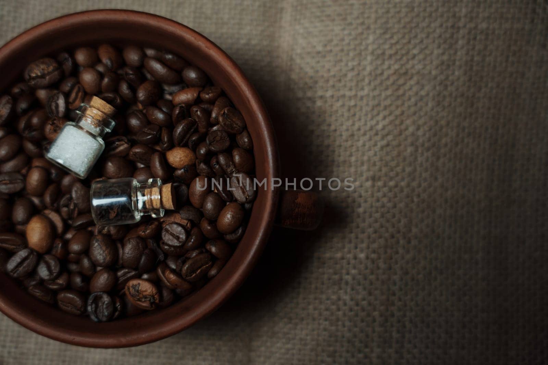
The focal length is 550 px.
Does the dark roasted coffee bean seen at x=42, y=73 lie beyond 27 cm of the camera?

No.

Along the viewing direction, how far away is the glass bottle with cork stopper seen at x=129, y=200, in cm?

Its depth is about 16.6 cm.

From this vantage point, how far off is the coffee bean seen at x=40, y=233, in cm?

16.6 cm from the camera.

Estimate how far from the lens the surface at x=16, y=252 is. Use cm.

Somewhere near 16.6 cm.

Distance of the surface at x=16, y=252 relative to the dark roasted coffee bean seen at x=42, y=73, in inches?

Just about 2.2 in.

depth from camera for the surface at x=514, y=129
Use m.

0.193 m from the camera.

